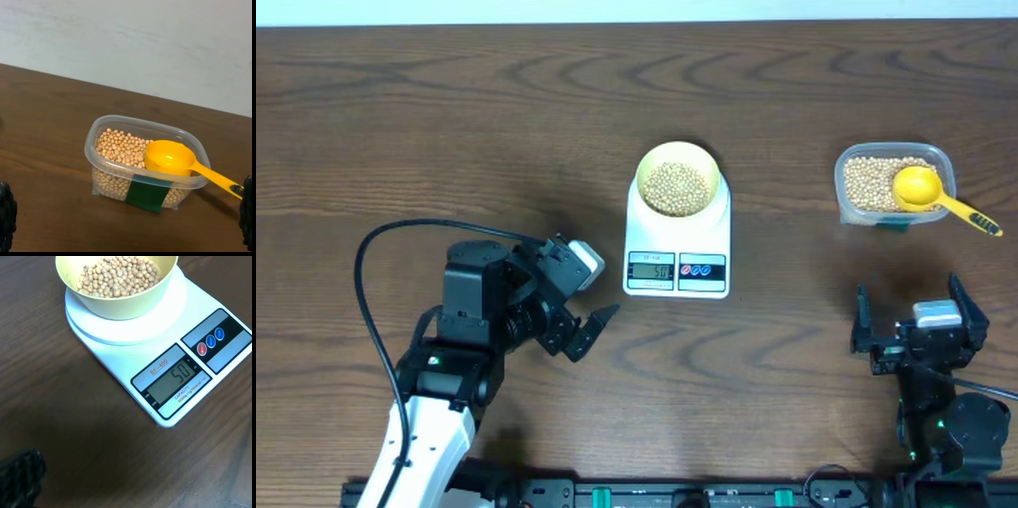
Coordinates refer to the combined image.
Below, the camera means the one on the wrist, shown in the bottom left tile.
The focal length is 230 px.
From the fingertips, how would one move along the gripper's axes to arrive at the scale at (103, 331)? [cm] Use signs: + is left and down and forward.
[+5.2, -1.5, +16.7]
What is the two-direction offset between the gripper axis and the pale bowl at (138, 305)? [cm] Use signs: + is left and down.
[+1.4, -4.3]
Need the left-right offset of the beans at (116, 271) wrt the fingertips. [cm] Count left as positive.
+4.2
